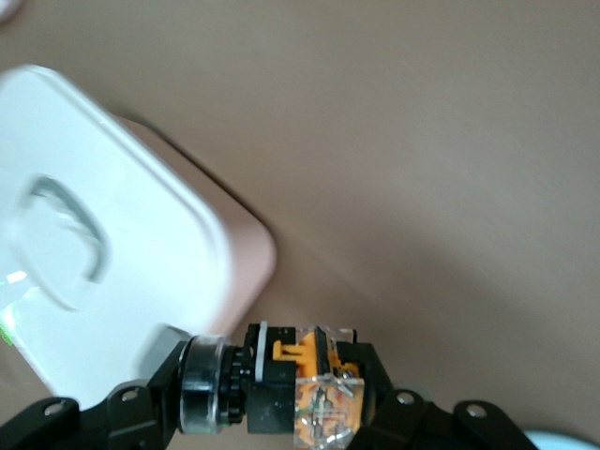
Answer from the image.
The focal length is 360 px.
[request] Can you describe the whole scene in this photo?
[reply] A small component with black, orange and clear plastic parts is held between black gripper fingers at the bottom of the view. Behind it, a blurry white-topped container with pinkish sides sits on a plain beige-brown surface. A sliver of something light blue shows in the bottom right corner.
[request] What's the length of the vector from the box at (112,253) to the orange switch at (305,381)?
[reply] Looks like 24.1 cm.
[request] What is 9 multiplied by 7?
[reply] 9 multiplied by 7 is 63.
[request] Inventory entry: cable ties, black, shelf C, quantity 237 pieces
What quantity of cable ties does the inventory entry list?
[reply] The entry lists 237 pieces.
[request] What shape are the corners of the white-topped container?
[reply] The corners are rounded.
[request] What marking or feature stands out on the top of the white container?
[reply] It has a round feature with a grey, curved shadow along one side.
